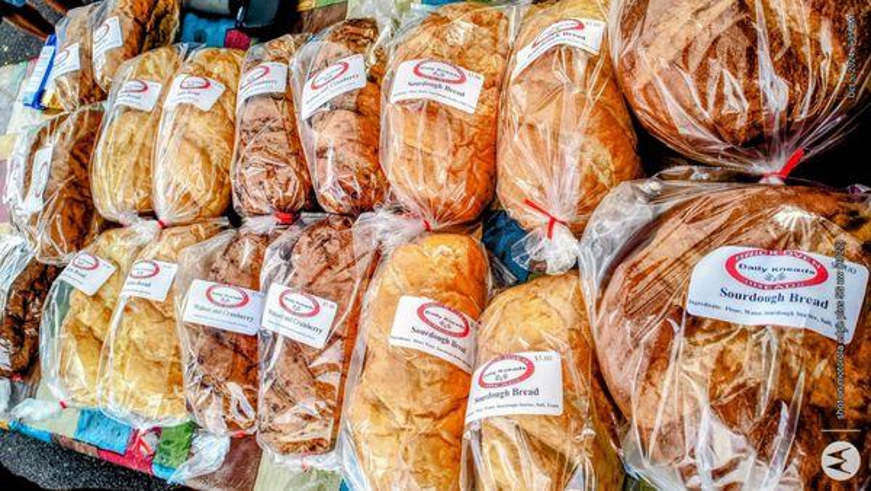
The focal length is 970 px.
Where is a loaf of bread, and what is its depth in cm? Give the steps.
Pixel: (343, 116)
Edges: (340, 22), (346, 214)
Size in pixels = √((346 - 340)² + (214 - 22)²) = 192 px
Real size ≈ 24.1 cm
Depth = focal length × real size / size in pixels = 970 × 24.1 / 192 = 121.8 cm
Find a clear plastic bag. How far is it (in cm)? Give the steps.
Pixel: (309, 337)
Edges: (295, 468), (327, 215)
Size in pixels = √((327 - 295)² + (468 - 215)²) = 255 px
Real size ≈ 30.0 cm
Depth = focal length × real size / size in pixels = 970 × 30.0 / 255 = 114.1 cm
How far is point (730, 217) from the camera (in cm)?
89.9
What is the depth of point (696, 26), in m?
0.922
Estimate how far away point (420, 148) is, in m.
1.119
